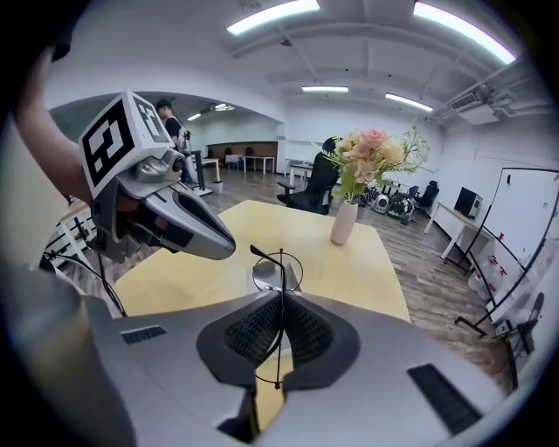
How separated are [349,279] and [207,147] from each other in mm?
7741

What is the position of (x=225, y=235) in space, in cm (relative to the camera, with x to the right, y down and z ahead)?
(-6.5, 1.1, 14.4)

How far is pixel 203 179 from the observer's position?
2.699m

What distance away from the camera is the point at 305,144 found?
4.630m

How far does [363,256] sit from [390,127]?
18.774ft

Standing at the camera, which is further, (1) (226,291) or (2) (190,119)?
(2) (190,119)

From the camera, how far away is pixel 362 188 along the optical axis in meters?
0.227

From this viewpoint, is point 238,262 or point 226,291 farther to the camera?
point 238,262

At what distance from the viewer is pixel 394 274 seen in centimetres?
28.0

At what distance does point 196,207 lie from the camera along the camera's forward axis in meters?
0.139

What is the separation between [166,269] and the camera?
24.3cm

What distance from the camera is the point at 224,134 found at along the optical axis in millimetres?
5152

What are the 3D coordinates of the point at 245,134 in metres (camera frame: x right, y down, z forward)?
(-1.603, -3.989, 4.971)

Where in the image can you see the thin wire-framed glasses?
(275, 268)

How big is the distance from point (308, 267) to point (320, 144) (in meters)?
5.381

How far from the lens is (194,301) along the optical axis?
0.196 metres

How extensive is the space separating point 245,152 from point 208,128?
99.61 inches

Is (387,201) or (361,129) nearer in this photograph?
(361,129)
